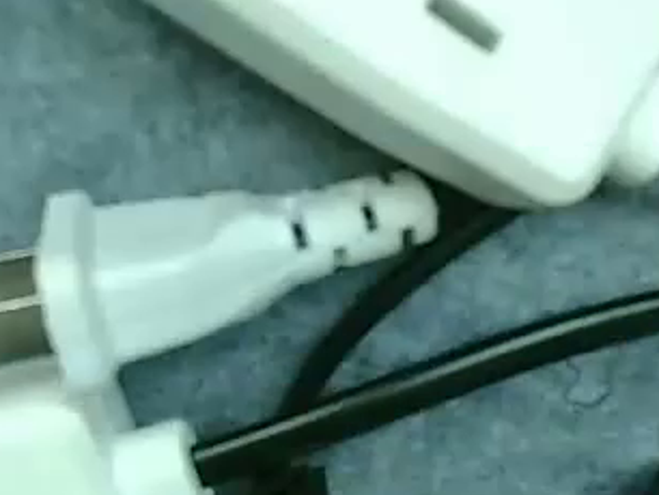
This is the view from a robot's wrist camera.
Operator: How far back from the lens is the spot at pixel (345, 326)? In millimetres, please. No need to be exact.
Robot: approximately 128 millimeters
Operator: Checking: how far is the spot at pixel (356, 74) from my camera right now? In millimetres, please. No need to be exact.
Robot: approximately 101 millimeters
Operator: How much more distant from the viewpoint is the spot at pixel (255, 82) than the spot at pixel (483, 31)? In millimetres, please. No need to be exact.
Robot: approximately 23 millimeters
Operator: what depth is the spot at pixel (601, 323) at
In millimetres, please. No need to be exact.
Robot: approximately 125 millimeters
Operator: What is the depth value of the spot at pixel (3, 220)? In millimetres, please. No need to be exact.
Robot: approximately 127 millimeters
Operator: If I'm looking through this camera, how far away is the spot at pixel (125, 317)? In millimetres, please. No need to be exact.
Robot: approximately 108 millimeters
